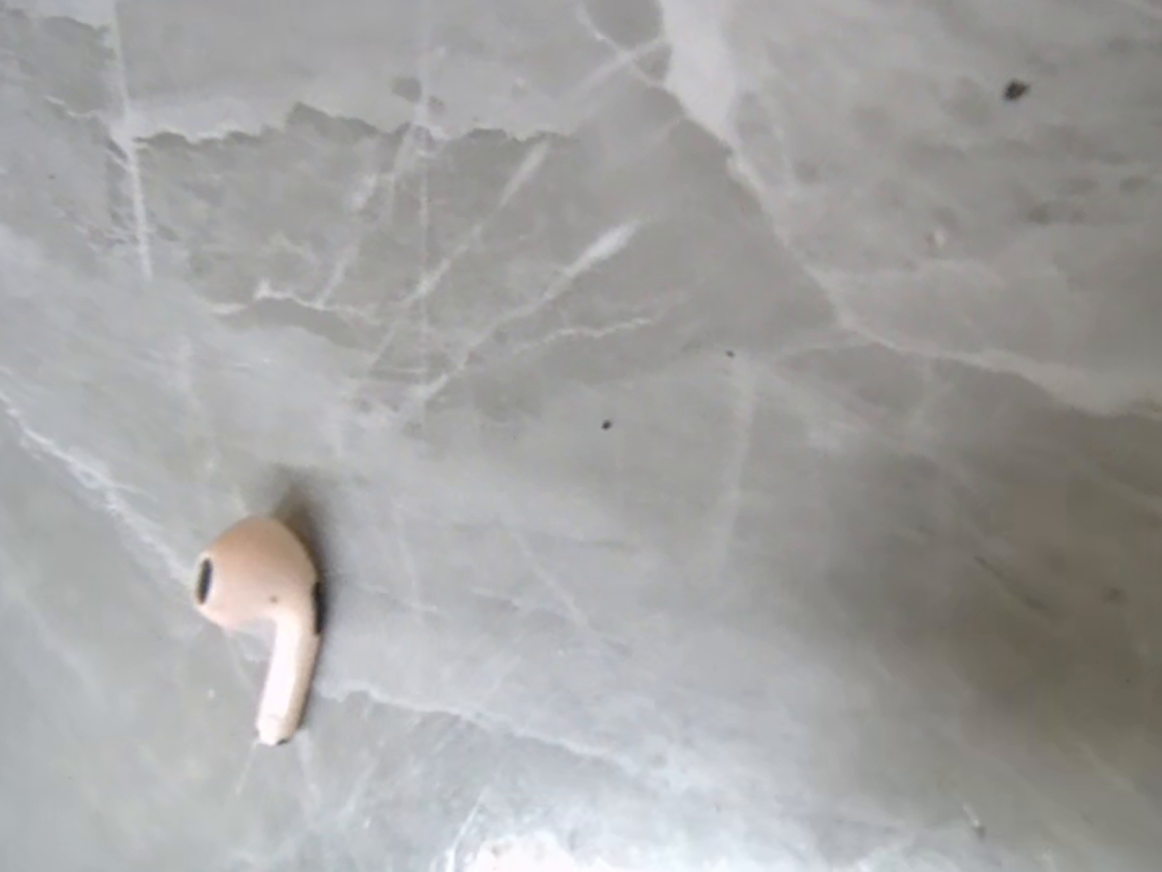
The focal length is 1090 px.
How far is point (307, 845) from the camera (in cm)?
17.0
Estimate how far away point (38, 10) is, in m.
0.184
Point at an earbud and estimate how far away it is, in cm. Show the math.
Position in the image: (256, 569)
Endpoints: (231, 528), (306, 695)
Size in the image = sqrt((306 - 231)^2 + (695 - 528)^2) = 183 px
Actual size ≈ 2.7 cm
Depth = focal length * actual size / size in the image = 1090 * 2.7 / 183 = 16.1 cm
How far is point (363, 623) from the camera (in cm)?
16.4
